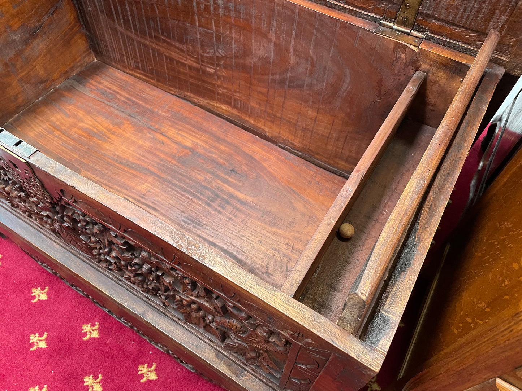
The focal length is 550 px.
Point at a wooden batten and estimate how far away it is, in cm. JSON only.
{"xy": [412, 197], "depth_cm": 61.9}
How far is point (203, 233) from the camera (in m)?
0.93
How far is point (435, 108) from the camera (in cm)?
84.7
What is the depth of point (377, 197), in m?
0.82
